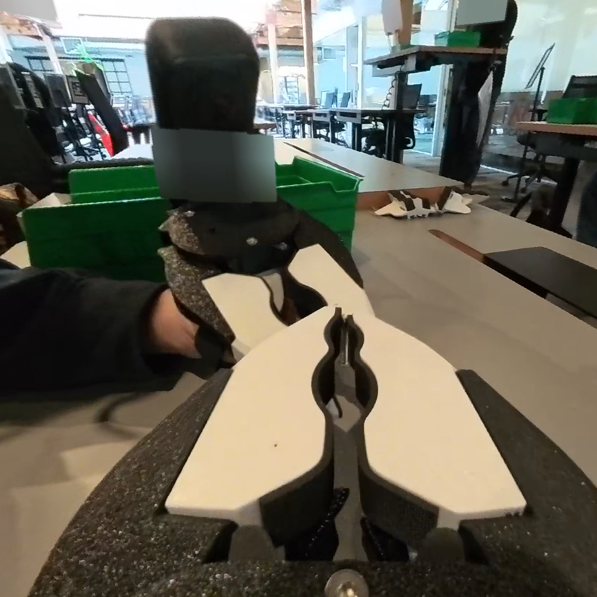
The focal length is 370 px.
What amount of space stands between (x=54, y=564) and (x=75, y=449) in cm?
19.9

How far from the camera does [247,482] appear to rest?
0.214 ft

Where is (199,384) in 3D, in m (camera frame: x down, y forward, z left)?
(0.064, 0.272, 0.069)

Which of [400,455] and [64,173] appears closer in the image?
[400,455]

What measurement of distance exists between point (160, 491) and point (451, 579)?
0.164 feet

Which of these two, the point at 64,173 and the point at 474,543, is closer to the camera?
the point at 474,543

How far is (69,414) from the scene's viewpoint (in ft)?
0.833

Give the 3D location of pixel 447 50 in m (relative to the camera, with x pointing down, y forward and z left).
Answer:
(-1.723, 2.702, -1.076)

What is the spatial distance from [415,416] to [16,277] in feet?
1.017

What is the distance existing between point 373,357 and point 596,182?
227.2 cm

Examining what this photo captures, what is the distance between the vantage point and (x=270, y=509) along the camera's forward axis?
61mm

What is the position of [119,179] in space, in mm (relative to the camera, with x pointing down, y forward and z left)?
(-142, 517, 217)

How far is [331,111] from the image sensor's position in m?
4.873

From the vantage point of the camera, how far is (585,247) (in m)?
0.466

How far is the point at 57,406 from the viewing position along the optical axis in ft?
0.860

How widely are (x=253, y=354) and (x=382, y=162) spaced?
1.035 meters

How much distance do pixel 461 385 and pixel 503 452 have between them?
2.1cm

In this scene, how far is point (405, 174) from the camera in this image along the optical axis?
86.0cm

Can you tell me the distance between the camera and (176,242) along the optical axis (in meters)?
0.204

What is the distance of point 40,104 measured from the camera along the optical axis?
4181 millimetres
